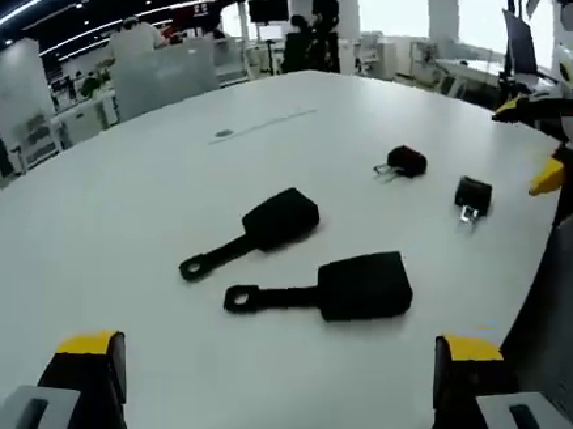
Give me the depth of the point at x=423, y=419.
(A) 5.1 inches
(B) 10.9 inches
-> A
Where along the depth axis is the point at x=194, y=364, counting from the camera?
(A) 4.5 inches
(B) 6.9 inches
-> B
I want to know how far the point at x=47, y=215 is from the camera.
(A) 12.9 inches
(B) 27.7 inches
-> A
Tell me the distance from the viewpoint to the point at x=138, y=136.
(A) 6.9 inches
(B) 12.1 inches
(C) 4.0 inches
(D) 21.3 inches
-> D
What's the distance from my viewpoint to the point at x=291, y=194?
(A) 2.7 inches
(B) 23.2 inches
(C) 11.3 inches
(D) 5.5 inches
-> C
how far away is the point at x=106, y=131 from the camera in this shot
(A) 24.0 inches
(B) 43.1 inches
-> A
